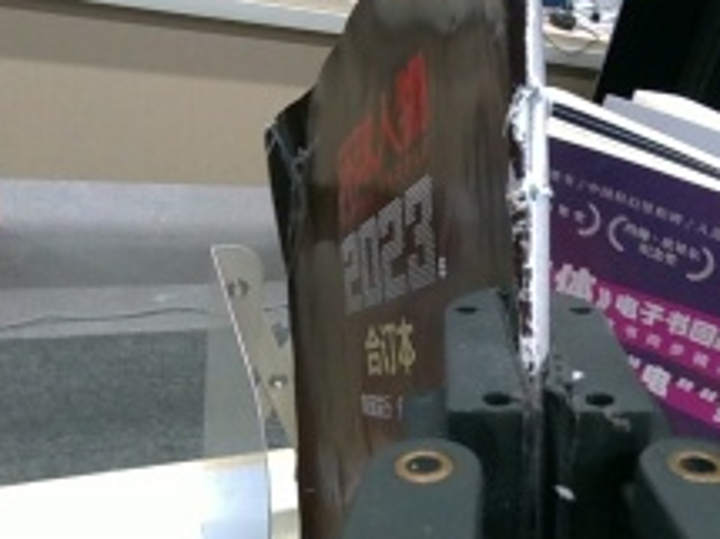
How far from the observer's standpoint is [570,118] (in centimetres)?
29.2

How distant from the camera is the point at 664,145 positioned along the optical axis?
0.920 feet

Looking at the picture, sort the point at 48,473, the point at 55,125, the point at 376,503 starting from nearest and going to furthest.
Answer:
the point at 376,503
the point at 48,473
the point at 55,125

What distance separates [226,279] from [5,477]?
114.4cm

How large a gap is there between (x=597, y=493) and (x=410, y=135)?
0.364ft

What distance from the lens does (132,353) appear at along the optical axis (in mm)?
1617

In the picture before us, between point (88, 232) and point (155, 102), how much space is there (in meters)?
0.68

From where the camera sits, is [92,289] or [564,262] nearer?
[564,262]

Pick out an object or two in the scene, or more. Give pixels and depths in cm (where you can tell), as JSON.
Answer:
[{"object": "thin magazine", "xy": [413, 215], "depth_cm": 17.0}, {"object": "metal bookend", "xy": [242, 336]}]

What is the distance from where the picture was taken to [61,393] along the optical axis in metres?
1.48

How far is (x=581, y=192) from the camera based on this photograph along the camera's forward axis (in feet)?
0.95

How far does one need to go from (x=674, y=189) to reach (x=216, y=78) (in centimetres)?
133.8

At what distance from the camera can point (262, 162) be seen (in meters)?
1.62

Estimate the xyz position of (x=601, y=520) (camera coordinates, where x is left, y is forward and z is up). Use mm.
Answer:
(-27, 77, -28)

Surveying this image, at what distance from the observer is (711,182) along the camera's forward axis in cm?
25.0

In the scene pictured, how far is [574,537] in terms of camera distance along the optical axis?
78 millimetres

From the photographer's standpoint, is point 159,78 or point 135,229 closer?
point 159,78

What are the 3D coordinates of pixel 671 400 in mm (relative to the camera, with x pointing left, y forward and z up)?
(-125, 276, -52)
